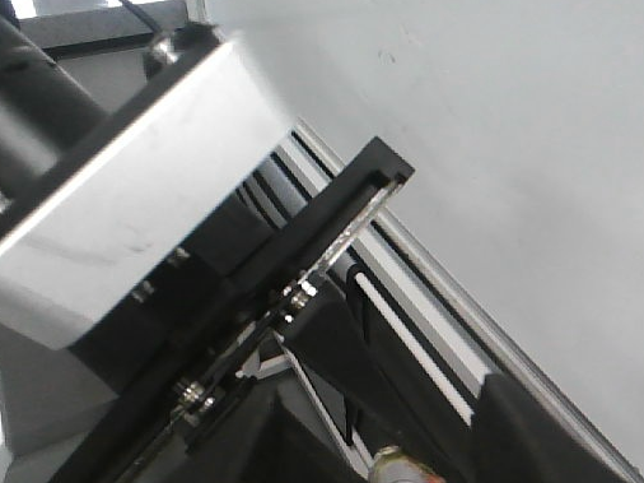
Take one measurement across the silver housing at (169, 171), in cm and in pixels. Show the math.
Real span ≈ 6.5 cm
Edges: (2, 322), (267, 84)
Apparent span = √((267 − 2)² + (322 − 84)²) = 356 px
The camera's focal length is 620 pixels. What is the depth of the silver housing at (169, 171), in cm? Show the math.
Depth = focal length × real span ÷ apparent span = 620 × 6.5 ÷ 356 = 11.3 cm
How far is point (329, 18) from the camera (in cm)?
49.0
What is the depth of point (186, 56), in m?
0.118
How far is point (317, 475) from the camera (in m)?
0.197
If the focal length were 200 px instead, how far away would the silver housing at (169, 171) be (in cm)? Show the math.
Depth = focal length × real span ÷ apparent span = 200 × 6.5 ÷ 356 = 3.7 cm
